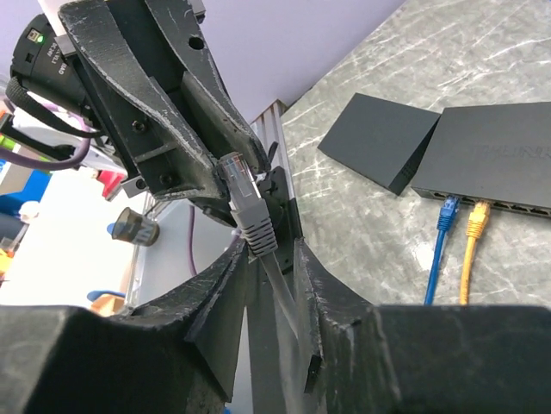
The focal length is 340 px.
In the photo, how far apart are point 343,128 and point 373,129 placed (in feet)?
0.190

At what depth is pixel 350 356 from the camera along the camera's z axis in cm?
4.2

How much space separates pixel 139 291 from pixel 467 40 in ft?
2.677

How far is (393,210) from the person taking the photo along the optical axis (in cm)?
39.5

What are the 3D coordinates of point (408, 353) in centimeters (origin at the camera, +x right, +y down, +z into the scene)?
(1.2, 1.4, 3.1)

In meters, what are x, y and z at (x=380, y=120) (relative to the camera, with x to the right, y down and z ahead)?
(0.128, -0.111, 0.442)

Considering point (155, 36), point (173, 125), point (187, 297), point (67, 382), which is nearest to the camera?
point (67, 382)

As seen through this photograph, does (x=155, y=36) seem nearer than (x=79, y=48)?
No

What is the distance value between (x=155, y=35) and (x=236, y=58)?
50.9 centimetres

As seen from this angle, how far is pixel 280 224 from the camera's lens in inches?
20.36

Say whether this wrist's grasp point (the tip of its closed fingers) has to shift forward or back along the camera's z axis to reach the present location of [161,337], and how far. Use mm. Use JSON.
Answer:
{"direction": "back", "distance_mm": 101}

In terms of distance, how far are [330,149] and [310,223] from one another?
0.111 meters

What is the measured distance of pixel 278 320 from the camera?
44.4 centimetres

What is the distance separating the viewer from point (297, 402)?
0.368m

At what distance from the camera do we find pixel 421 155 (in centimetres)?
38.7

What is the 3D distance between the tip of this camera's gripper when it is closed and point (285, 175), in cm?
43.0

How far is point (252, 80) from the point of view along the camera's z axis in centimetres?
68.1

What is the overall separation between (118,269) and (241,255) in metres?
2.017

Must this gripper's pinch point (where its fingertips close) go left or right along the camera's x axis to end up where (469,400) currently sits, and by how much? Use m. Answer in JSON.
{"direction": "right", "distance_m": 0.021}

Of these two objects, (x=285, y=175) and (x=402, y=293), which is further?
(x=285, y=175)

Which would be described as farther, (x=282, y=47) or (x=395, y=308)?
(x=282, y=47)

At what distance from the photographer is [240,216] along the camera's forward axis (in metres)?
0.133

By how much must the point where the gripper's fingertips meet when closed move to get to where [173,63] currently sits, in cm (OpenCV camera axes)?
(-5.1, -9.1, 2.4)

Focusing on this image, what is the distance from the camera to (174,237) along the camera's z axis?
803mm

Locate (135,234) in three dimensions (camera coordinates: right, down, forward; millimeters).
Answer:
(-358, 71, 826)

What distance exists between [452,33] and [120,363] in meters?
0.534

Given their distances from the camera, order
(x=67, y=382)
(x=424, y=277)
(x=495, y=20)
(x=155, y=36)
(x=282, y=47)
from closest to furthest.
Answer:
1. (x=67, y=382)
2. (x=155, y=36)
3. (x=424, y=277)
4. (x=495, y=20)
5. (x=282, y=47)
